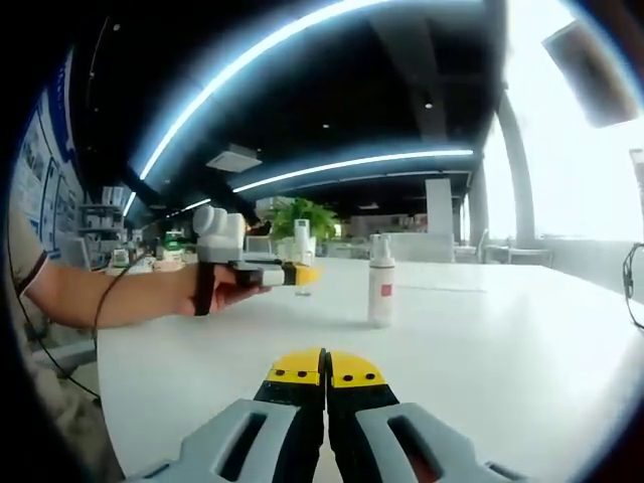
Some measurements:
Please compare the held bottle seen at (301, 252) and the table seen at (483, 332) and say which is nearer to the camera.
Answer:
the table
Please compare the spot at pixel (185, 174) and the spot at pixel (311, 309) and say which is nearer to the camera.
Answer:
the spot at pixel (311, 309)
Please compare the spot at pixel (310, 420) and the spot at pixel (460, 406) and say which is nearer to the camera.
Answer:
the spot at pixel (310, 420)
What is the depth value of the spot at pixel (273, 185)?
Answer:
180.6 inches
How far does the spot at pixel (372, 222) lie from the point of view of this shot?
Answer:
190.8 inches
